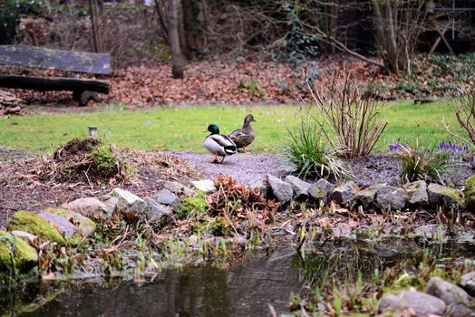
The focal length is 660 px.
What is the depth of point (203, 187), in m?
7.961
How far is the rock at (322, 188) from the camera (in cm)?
806.2
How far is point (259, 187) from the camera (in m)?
8.102
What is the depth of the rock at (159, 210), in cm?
712.9
